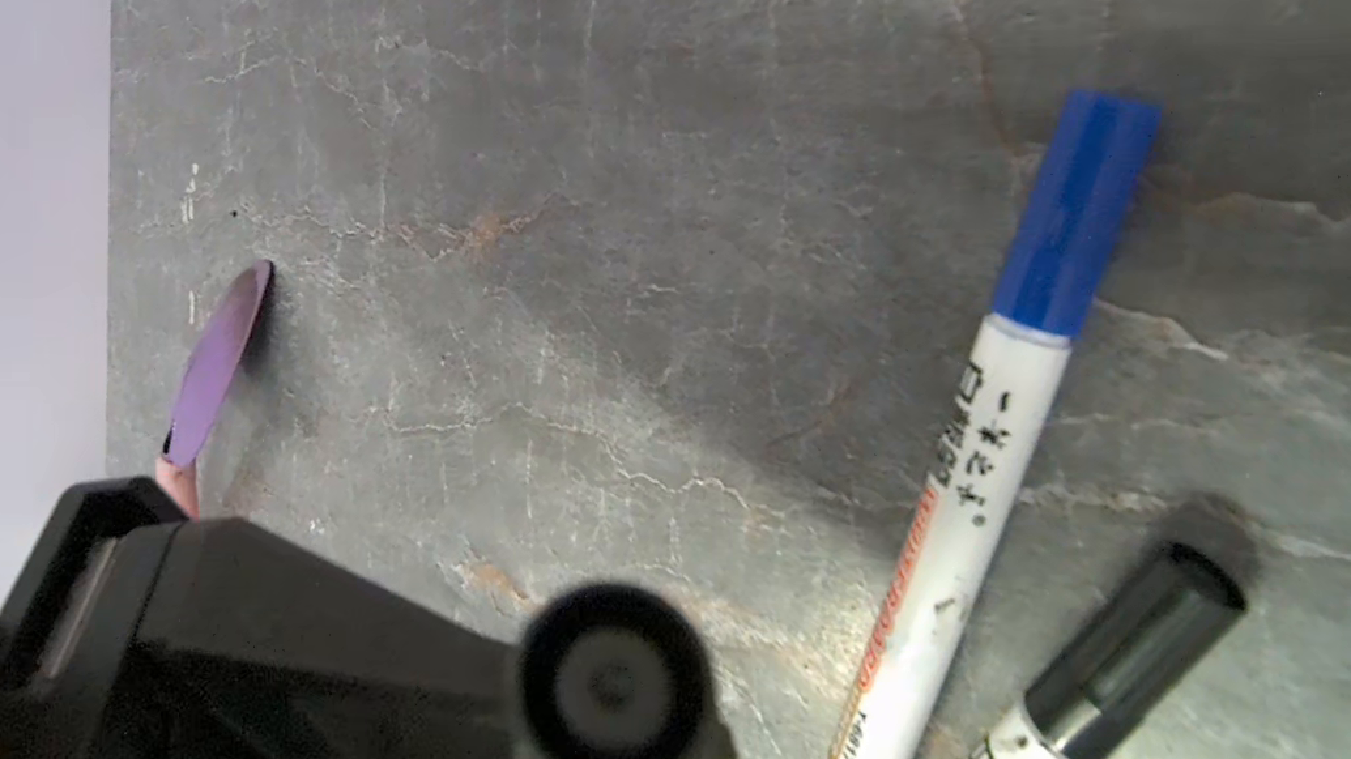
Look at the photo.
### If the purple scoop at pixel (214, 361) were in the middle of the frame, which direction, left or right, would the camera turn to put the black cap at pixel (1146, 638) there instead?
right

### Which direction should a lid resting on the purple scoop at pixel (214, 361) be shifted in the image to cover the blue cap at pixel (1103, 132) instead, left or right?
right

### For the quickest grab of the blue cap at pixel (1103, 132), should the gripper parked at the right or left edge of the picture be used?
right

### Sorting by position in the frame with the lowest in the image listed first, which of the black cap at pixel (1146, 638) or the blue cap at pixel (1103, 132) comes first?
the black cap

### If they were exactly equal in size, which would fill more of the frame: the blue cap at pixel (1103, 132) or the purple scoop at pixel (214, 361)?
the blue cap

